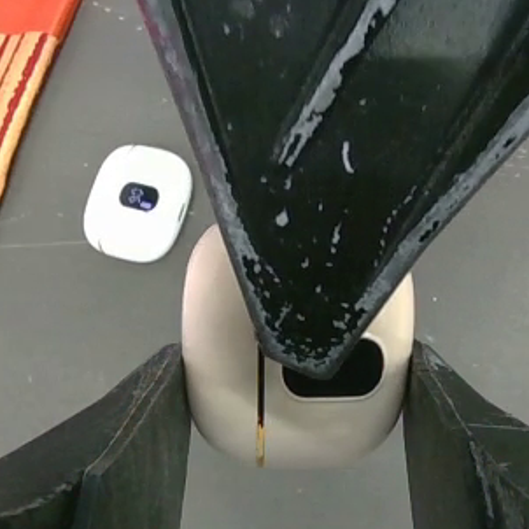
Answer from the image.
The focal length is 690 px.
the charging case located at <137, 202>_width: 4.5 centimetres
